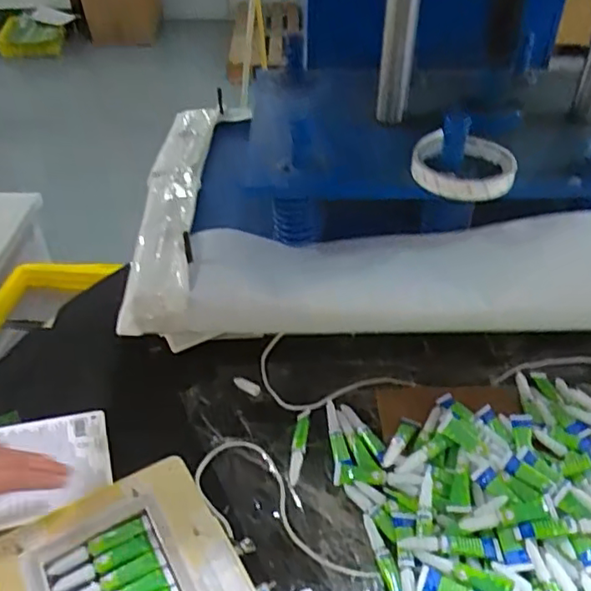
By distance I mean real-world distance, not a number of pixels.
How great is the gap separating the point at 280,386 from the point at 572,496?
303mm

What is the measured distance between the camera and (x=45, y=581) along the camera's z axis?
468mm

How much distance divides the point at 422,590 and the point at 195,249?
0.34 m

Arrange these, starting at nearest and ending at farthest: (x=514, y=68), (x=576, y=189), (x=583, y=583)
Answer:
(x=583, y=583)
(x=576, y=189)
(x=514, y=68)

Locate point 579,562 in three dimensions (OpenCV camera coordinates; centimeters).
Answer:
(22.6, 21.2, 47.8)

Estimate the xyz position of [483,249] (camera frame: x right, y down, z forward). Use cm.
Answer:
(16.6, -4.1, 52.9)

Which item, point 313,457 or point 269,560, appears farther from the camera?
point 313,457

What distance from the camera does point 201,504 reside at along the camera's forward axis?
20.06 inches

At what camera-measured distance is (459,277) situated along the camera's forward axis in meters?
0.52

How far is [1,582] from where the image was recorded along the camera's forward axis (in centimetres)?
46.6

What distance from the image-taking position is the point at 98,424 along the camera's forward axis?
61.1 cm

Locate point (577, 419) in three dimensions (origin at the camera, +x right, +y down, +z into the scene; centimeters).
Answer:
(27.4, 12.0, 58.3)

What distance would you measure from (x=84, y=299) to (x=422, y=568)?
509 mm

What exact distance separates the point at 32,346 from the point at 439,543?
1.681 feet

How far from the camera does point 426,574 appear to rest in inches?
18.75

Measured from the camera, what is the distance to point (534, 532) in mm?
489

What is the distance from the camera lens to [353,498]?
0.55 meters

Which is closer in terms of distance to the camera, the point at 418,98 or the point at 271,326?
the point at 271,326

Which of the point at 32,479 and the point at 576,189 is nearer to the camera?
the point at 32,479

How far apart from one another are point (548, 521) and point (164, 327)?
366mm

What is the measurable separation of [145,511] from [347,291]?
0.25 metres

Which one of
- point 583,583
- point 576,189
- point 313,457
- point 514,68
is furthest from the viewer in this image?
point 514,68

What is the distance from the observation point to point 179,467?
535 mm
